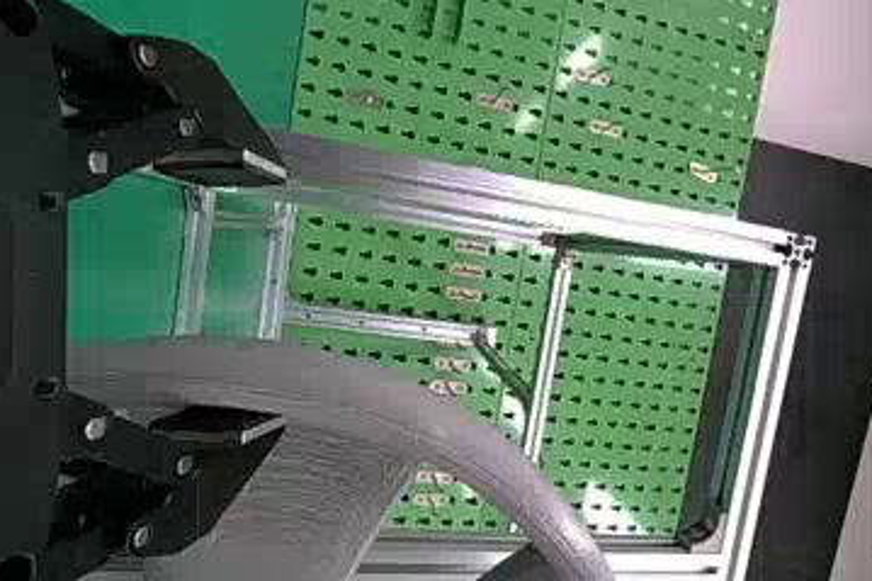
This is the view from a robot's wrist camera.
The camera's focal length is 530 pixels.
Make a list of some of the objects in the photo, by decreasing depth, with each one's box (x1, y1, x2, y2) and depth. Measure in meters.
green perforated board: [542, 255, 724, 535], 1.214 m
green perforated board: [508, 246, 554, 382], 1.129 m
green perforated board: [284, 326, 510, 532], 1.129 m
green perforated board: [289, 209, 534, 328], 1.038 m
aluminum profile frame: [284, 299, 498, 348], 1.001 m
aluminum profile frame: [522, 250, 573, 462], 0.671 m
aluminum profile frame: [172, 187, 296, 340], 0.570 m
aluminum profile frame: [223, 131, 816, 581], 0.235 m

